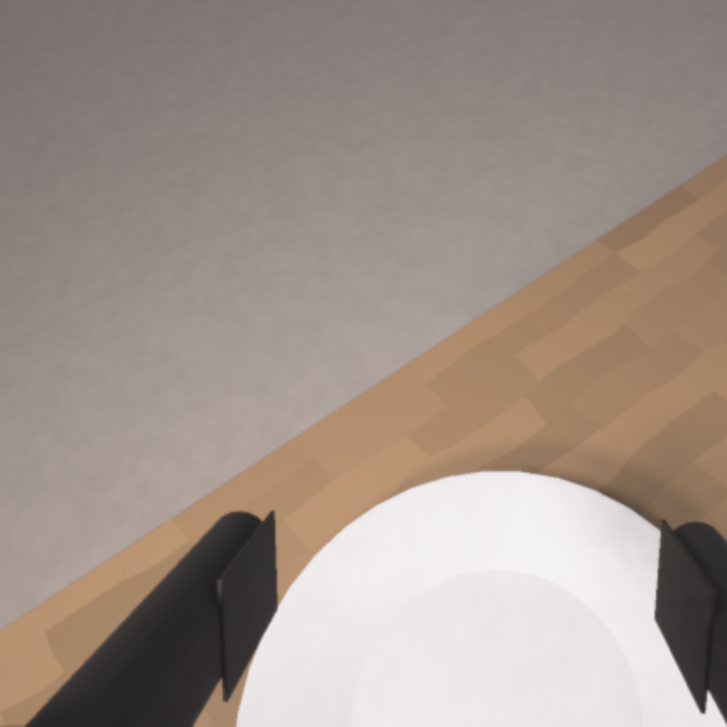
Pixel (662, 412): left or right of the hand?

Right

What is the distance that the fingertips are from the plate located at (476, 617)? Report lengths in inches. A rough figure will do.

11 inches

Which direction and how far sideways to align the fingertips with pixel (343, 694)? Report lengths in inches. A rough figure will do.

Left: 3 inches

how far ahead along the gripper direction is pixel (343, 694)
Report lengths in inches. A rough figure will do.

8 inches

